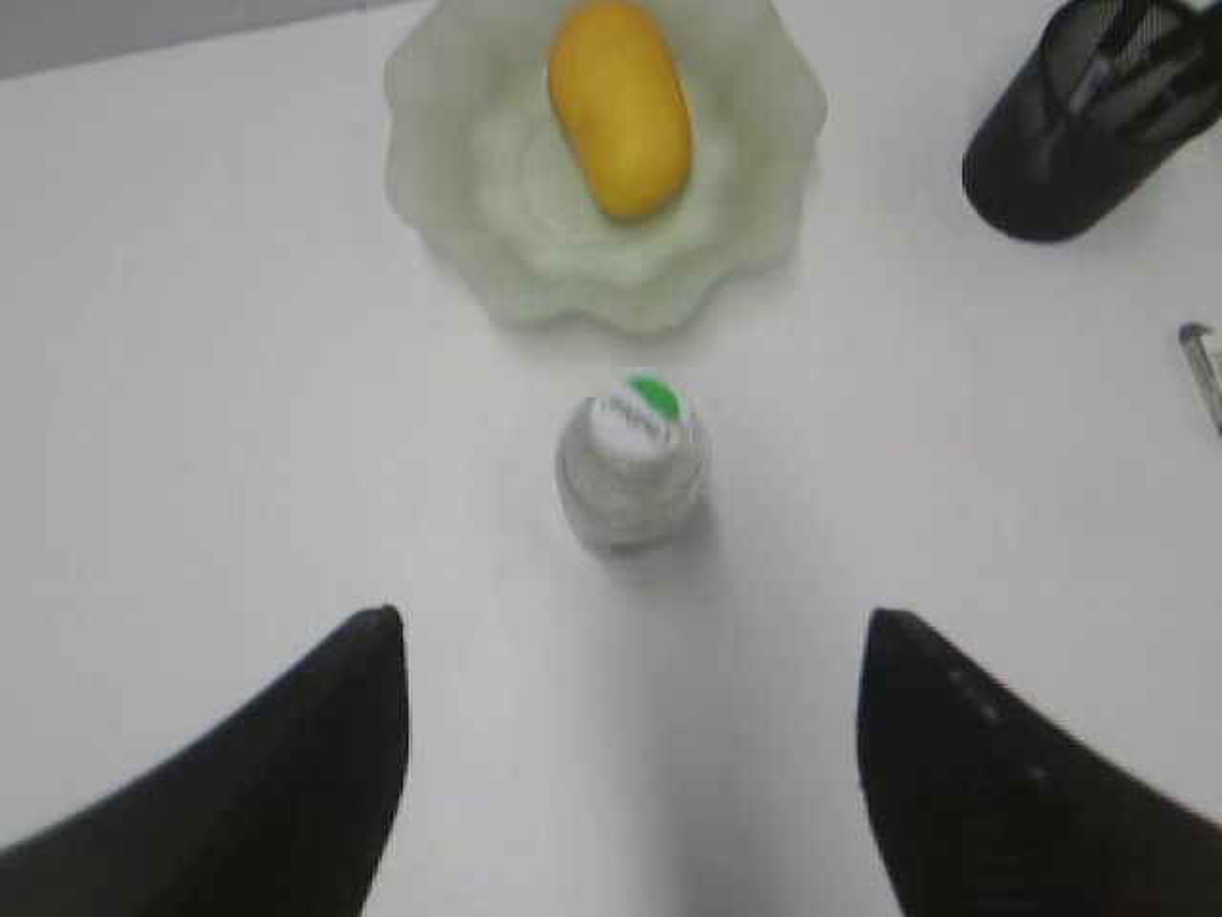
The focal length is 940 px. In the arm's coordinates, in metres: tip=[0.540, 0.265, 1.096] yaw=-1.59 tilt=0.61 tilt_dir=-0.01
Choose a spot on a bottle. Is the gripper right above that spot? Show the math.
Bottle: pixel (634, 444)
Where the gripper would land: (623, 660)
Gap right in the picture ≈ 0.003 m
Gap up in the picture ≈ 0.066 m
Picture right, in the arm's axes = (cos(yaw), sin(yaw)) = (cos(-1.59), sin(-1.59)) = (-0.019, -1.000)
Picture up, in the arm's axes = (-sin(yaw), cos(yaw)) = (1.000, -0.019)
Move = gap right × picture right + gap up × picture up = 0.003 × (-0.019, -1.000) + 0.066 × (1.000, -0.019) = (0.066, -0.004) m
Goal = tip + move = (0.540, 0.265) + (0.066, -0.004) = (0.606, 0.261) m
Length of the move = √(0.066² + (-0.004)²) = 0.066 m
Lined up (within 0.02 m)? 0.066 ≥ 0.02, so no
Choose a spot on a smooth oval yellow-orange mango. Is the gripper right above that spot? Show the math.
Smooth oval yellow-orange mango: pixel (613, 75)
Where the gripper would land: (623, 660)
Gap right in the picture ≈ -0.006 m
Gap up in the picture ≈ 0.269 m
Picture right, in the arm's axes = (cos(yaw), sin(yaw)) = (cos(-1.59), sin(-1.59)) = (-0.019, -1.000)
Picture up, in the arm's axes = (-sin(yaw), cos(yaw)) = (1.000, -0.019)
Move = gap right × picture right + gap up × picture up = -0.006 × (-0.019, -1.000) + 0.269 × (1.000, -0.019) = (0.269, 0.001) m
Goal = tip + move = (0.540, 0.265) + (0.269, 0.001) = (0.809, 0.266) m
Length of the move = √(0.269² + 0.001²) = 0.269 m
Lined up (within 0.02 m)? 0.269 ≥ 0.02, so no
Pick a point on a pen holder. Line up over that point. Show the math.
Pen holder: pixel (1051, 163)
Where the gripper would land: (623, 660)
Gap right in the picture ≈ 0.190 m
Gap up in the picture ≈ 0.218 m
Picture right, in the arm's axes = (cos(yaw), sin(yaw)) = (cos(-1.59), sin(-1.59)) = (-0.019, -1.000)
Picture up, in the arm's axes = (-sin(yaw), cos(yaw)) = (1.000, -0.019)
Move = gap right × picture right + gap up × picture up = 0.190 × (-0.019, -1.000) + 0.218 × (1.000, -0.019) = (0.214, -0.194) m
Goal = tip + move = (0.540, 0.265) + (0.214, -0.194) = (0.754, 0.071) m
Length of the move = √(0.214² + (-0.194)²) = 0.289 m
Lined up before moving (within 0.02 m)? 0.289 ≥ 0.02, so no
